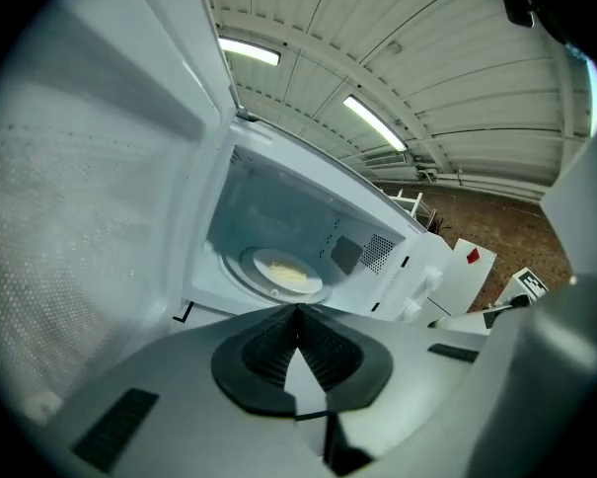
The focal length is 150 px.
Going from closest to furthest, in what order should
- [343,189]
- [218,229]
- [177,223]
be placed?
[177,223]
[343,189]
[218,229]

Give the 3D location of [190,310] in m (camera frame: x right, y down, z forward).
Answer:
(-0.151, 0.103, 0.172)

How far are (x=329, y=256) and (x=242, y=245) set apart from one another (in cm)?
23.1

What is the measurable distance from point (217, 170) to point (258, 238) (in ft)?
0.966

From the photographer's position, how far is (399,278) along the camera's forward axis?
0.243 meters

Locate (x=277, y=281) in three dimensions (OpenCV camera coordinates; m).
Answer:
(-0.035, 0.073, 0.246)

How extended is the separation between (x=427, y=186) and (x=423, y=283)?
11.350 ft

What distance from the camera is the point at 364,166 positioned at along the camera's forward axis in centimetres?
335.3

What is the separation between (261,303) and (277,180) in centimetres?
30.2

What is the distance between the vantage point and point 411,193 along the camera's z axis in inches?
104.86

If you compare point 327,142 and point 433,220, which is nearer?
point 433,220

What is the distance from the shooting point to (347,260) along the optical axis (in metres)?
0.337

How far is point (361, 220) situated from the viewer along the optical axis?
338 mm

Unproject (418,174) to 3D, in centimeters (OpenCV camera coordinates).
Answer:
(245.1, -128.6, 240.3)

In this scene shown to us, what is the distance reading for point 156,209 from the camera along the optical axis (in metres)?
0.073

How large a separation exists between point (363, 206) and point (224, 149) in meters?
0.169

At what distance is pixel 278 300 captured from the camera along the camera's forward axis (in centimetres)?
21.4

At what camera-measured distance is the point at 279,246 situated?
1.434 ft

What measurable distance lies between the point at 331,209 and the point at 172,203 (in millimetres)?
402

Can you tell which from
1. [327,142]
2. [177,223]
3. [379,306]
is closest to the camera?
[177,223]

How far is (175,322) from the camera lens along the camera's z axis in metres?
0.144

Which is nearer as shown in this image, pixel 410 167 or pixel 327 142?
pixel 410 167

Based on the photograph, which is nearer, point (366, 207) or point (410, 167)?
point (366, 207)
